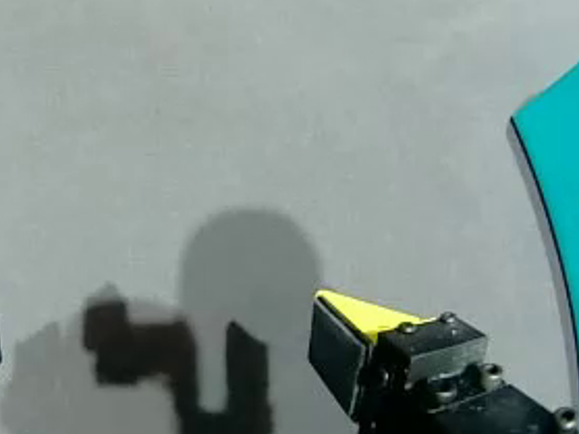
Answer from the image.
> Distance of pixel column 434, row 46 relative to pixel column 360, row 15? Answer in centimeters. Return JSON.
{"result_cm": 6.1}
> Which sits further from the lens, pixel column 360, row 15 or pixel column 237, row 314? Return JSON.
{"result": "pixel column 360, row 15"}
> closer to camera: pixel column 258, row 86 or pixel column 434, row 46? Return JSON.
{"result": "pixel column 258, row 86"}
